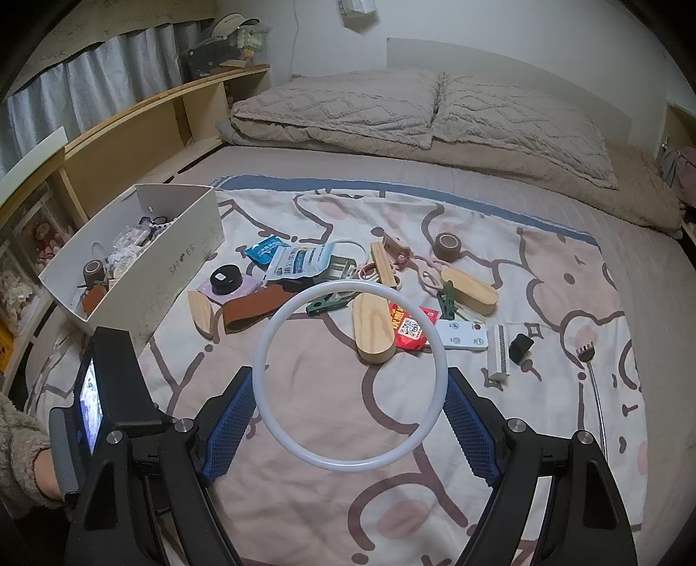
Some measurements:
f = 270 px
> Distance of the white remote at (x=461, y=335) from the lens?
296mm.
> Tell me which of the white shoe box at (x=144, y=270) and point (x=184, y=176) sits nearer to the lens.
The white shoe box at (x=144, y=270).
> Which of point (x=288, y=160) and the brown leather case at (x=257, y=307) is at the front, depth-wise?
The brown leather case at (x=257, y=307).
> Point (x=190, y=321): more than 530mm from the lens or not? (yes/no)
No.
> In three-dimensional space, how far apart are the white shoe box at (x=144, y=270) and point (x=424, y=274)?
387mm.
